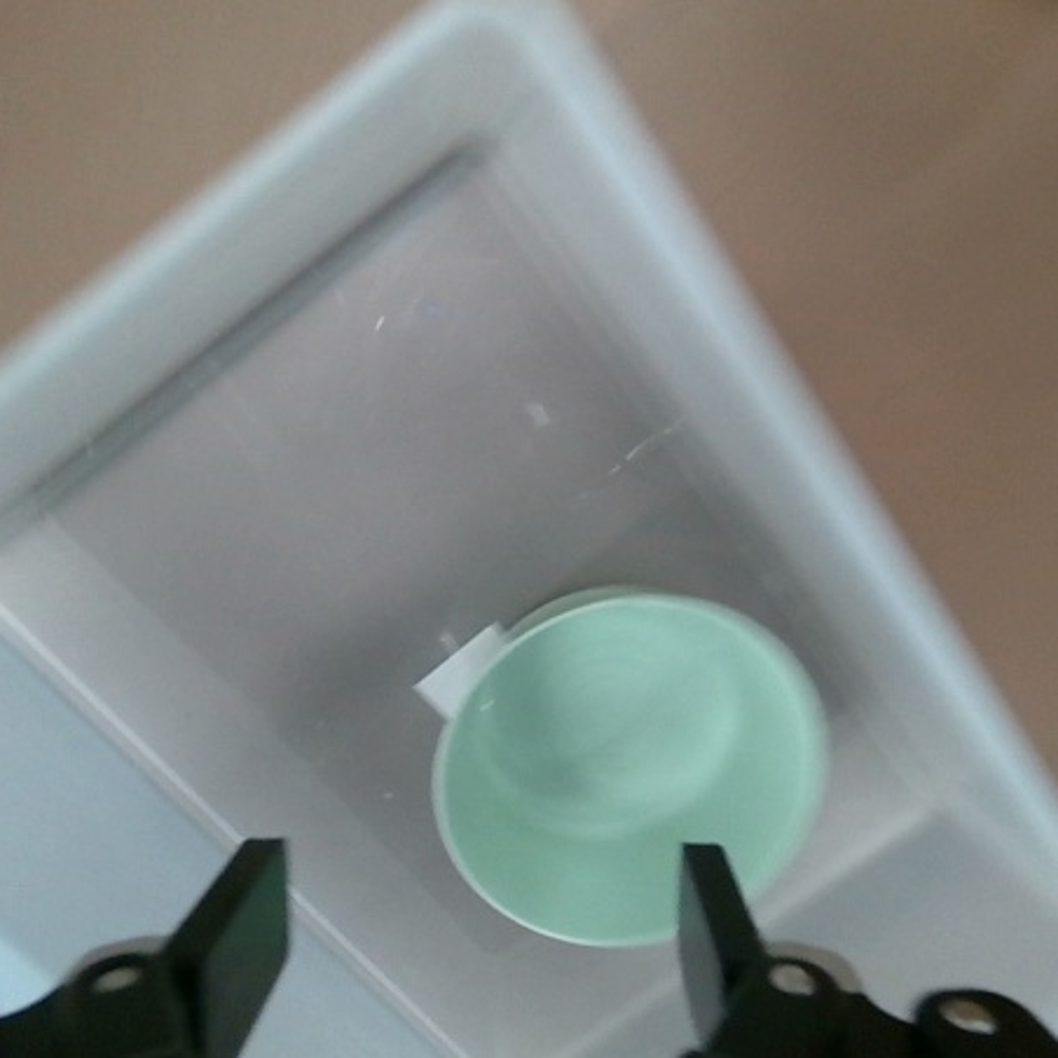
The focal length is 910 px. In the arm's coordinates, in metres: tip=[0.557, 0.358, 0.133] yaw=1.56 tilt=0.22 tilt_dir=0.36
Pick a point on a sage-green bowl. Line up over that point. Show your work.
Sage-green bowl: pixel (628, 764)
Spot straight below the gripper: (474, 597)
Gap right in the image ≈ 0.052 m
Gap up in the image ≈ -0.064 m
Image right, in the arm's axes = (cos(yaw), sin(yaw)) = (cos(1.56), sin(1.56)) = (0.011, 1.000)
Image up, in the arm's axes = (-sin(yaw), cos(yaw)) = (-1.000, 0.011)
Move = gap right · image right + gap up · image up = 0.052 · (0.011, 1.000) + (-0.064) · (-1.000, 0.011) = (0.065, 0.051) m
Goal = tip + move = (0.557, 0.358) + (0.065, 0.051) = (0.622, 0.409) m
Distance to move = √(0.065² + 0.051²) = 0.083 m
Lined up before moving (within 0.02 m)? 0.083 ≥ 0.02, so no
